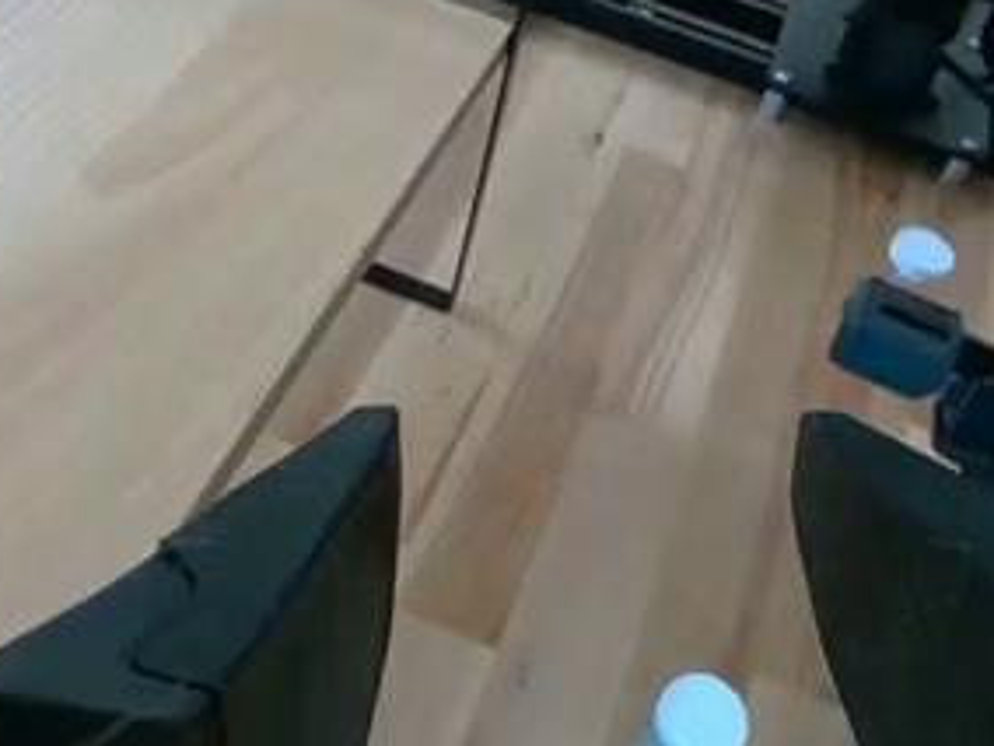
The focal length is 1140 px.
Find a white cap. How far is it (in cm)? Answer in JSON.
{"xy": [698, 709], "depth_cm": 32.6}
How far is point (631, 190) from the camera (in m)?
0.573
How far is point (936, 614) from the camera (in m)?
0.080
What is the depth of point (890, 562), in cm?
8.6
